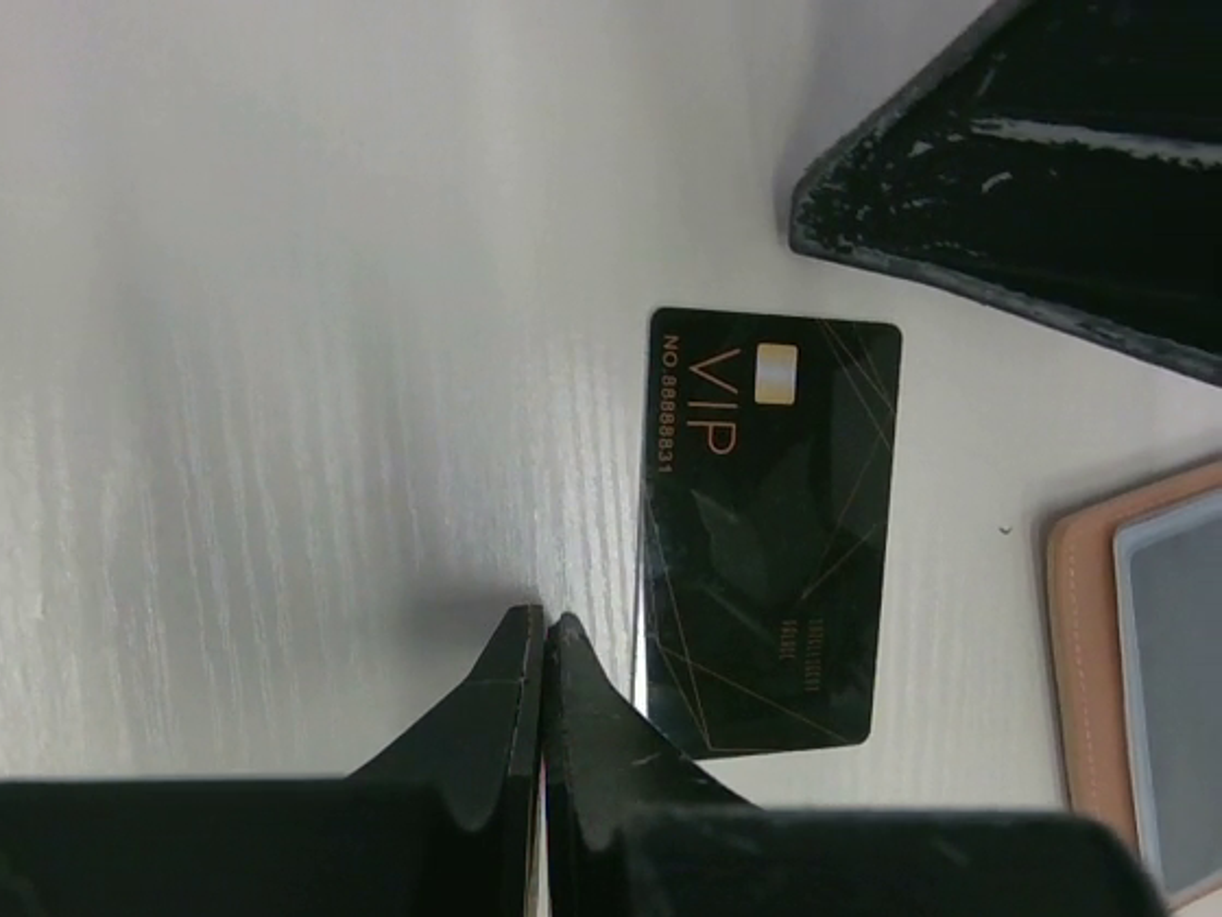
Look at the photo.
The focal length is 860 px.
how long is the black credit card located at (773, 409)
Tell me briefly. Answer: Lengthwise, the black credit card located at (773, 409) comes in at around 83 millimeters.
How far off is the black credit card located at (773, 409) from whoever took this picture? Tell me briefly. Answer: The distance from the camera to the black credit card located at (773, 409) is 160 millimeters.
